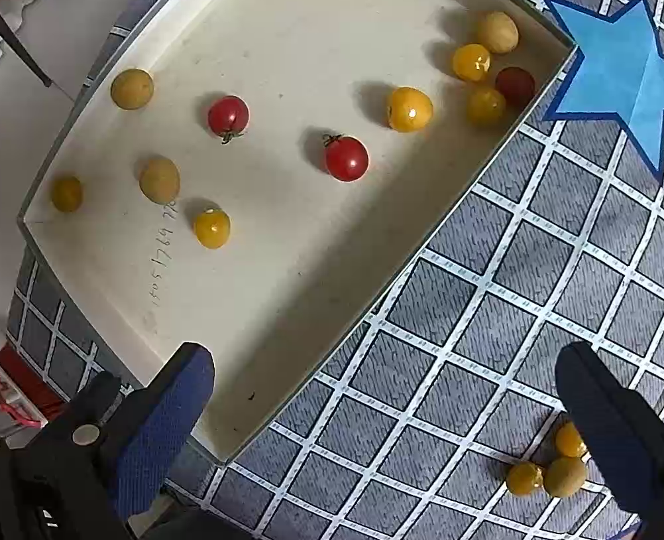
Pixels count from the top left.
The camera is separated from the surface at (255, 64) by 214 millimetres.
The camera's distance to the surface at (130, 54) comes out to 205 millimetres.
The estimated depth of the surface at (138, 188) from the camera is 230 millimetres.
